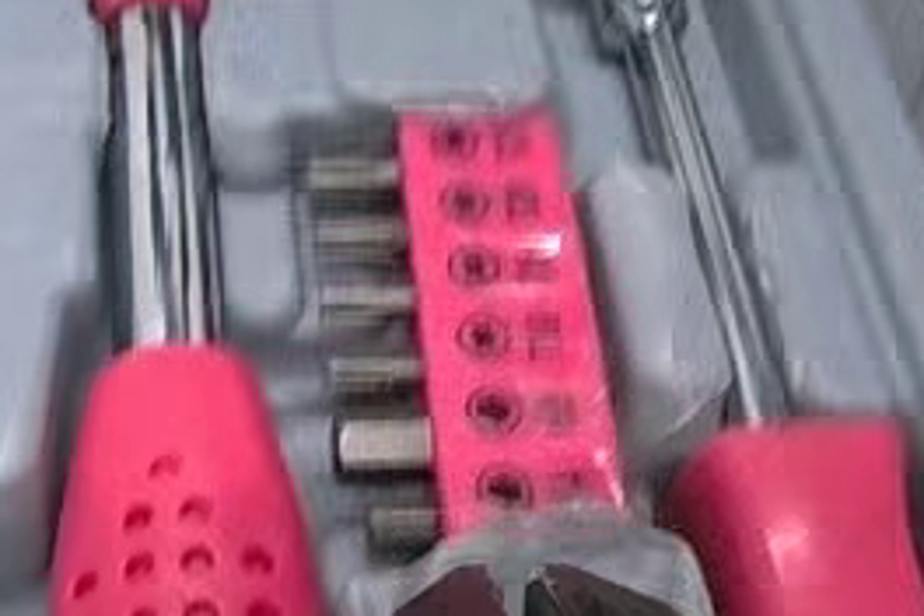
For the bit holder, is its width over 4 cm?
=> no
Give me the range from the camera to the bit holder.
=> about 11.9 cm
